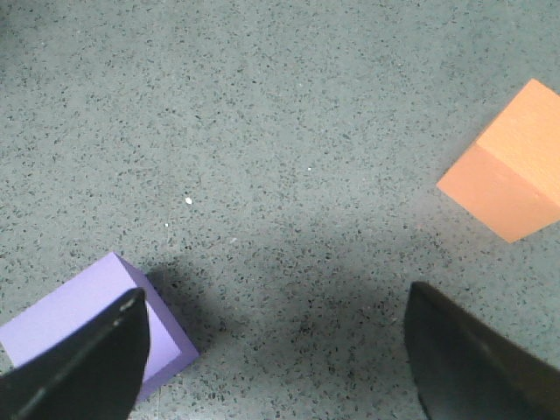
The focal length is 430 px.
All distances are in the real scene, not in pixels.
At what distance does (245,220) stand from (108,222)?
0.284 ft

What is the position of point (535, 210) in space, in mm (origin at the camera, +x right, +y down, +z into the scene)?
(142, 6, 240)

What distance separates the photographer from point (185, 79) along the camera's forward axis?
31.5cm

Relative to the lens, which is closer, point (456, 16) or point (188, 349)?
point (188, 349)

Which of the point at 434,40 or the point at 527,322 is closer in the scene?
the point at 527,322

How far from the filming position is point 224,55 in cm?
32.3

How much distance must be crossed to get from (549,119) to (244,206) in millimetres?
184

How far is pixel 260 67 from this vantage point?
32.1 centimetres

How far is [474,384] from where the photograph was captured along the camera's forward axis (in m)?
0.081

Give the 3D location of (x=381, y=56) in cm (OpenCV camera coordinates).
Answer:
(8.0, -10.9, 32.9)

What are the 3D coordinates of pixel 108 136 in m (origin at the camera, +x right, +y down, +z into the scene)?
(-0.115, -0.044, 0.296)

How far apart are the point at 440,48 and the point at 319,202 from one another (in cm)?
16.1

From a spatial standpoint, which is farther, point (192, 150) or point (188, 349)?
point (192, 150)

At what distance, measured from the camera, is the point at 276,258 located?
0.272m

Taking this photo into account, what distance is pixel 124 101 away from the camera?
306 mm

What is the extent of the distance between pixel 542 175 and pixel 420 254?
83 mm

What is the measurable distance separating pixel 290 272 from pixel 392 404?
9.3 cm

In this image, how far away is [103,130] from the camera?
0.976ft

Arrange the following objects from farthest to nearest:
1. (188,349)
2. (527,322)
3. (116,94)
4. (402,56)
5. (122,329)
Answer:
(402,56) → (116,94) → (527,322) → (188,349) → (122,329)

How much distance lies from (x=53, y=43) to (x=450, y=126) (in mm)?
296

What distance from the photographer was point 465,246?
0.280 metres

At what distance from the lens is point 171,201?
0.925 ft

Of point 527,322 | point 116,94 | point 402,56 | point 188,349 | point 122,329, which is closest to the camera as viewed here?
point 122,329
